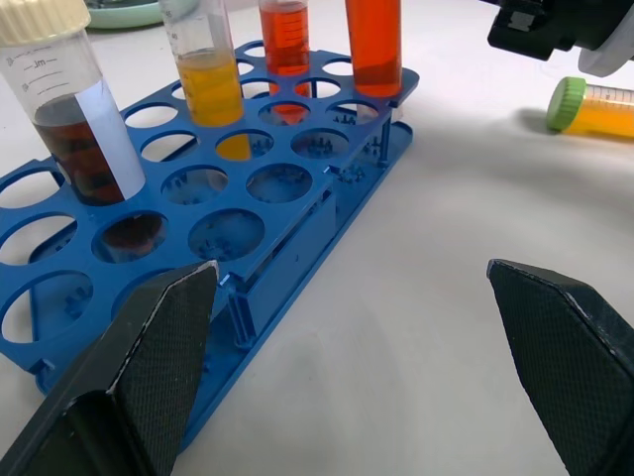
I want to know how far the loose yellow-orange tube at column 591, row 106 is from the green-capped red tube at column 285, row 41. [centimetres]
Best guess: 20.6 centimeters.
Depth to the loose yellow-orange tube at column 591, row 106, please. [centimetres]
Looks like 25.8 centimeters.
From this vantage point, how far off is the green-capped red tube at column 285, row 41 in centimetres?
Estimated at 23.5 centimeters.
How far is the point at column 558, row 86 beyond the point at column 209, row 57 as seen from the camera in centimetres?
About 9.6 centimeters further away.
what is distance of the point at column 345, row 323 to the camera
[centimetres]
Around 17.2 centimeters.
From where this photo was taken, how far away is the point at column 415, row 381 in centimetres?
15.2 centimeters, roughly.
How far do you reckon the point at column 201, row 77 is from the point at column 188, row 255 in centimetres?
Close to 9.8 centimeters.
